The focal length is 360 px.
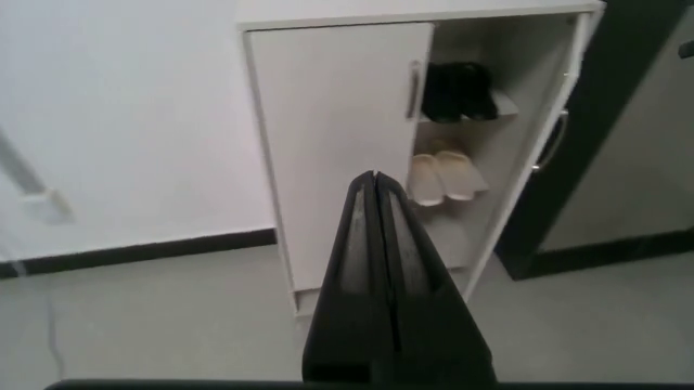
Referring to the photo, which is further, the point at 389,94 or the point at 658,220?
the point at 658,220

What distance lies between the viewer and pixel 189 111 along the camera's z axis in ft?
2.422

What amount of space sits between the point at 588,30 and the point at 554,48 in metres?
0.055

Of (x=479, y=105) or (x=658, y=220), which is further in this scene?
(x=658, y=220)

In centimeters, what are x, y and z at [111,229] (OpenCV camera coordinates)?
(-61.2, 7.9, 92.7)

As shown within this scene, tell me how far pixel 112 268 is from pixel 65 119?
47.2 centimetres

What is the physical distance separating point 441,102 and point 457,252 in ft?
1.417

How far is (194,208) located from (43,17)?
0.481 m

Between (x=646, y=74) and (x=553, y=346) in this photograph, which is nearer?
(x=646, y=74)

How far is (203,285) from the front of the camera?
97.5 centimetres

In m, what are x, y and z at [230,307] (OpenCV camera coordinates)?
(-0.302, 0.285, 0.935)

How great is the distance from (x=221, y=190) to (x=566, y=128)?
797mm

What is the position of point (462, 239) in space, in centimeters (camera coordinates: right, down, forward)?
(30.9, 10.8, 93.6)

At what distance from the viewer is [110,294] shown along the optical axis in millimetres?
951

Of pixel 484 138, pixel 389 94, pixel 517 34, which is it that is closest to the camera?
pixel 389 94

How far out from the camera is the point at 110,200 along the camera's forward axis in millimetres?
863

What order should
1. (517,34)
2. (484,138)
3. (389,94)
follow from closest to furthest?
1. (389,94)
2. (517,34)
3. (484,138)

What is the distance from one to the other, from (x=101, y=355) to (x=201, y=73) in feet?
2.338

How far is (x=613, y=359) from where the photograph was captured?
34.54 inches

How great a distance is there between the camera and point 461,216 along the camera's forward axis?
941mm

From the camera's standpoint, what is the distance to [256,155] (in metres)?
0.844

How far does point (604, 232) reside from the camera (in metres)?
0.920

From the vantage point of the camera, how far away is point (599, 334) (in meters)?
0.918
